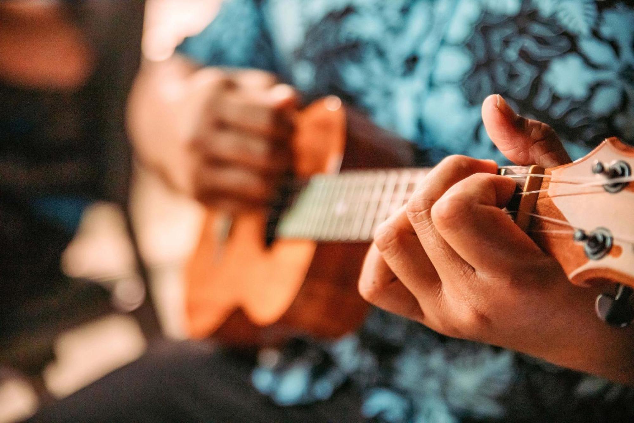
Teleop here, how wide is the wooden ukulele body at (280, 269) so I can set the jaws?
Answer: about 6.0 in
